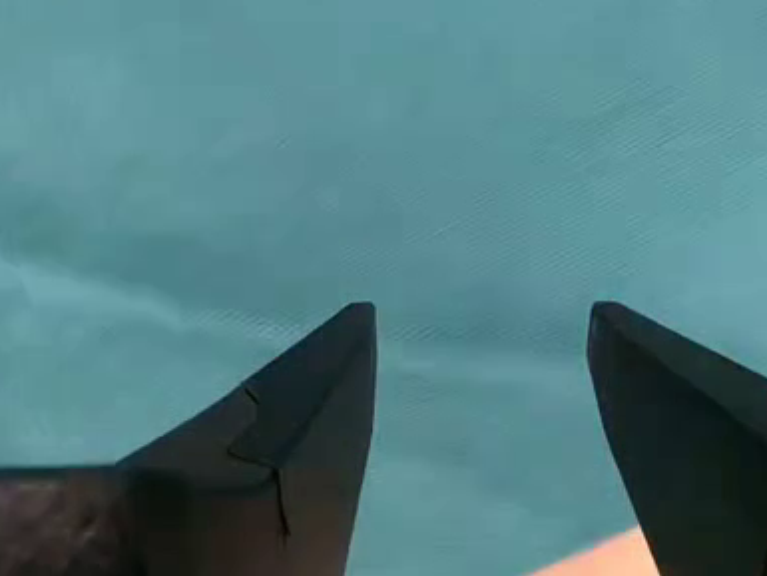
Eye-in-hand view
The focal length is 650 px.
Q1. What up/down adjustment of the end effector, in its own frame, centers it on the teal cloth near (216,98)? A rough figure will do.
A1. Estimate: 1 inch up.

Q2. Is the teal cloth on the gripper's right or left side?
A2. That's left.

Q3. How far ahead of the fingertips, in the direction they point, is the teal cloth? A rough figure will do.
A3. The teal cloth is 3 inches ahead.

